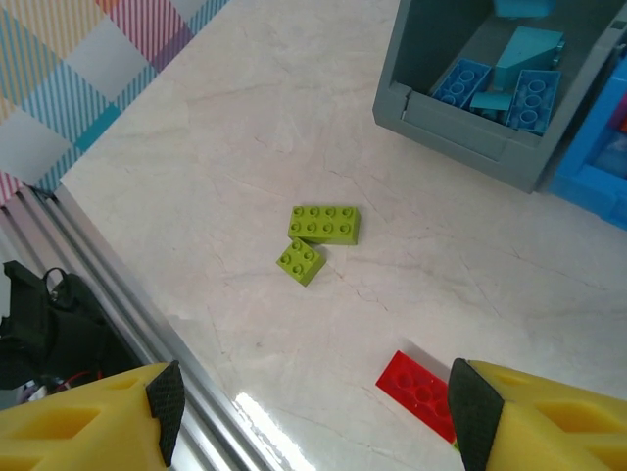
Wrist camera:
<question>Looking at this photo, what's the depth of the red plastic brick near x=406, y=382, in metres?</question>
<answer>0.285 m.</answer>
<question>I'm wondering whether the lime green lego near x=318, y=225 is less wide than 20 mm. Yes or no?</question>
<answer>No.</answer>
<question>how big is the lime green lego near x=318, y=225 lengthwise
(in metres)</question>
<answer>0.066 m.</answer>
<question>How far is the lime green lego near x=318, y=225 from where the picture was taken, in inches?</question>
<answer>14.2 in.</answer>
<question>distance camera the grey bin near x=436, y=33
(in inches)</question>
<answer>13.7 in.</answer>
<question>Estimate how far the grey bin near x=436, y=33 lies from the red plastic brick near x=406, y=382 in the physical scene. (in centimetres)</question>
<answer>30.3 cm.</answer>
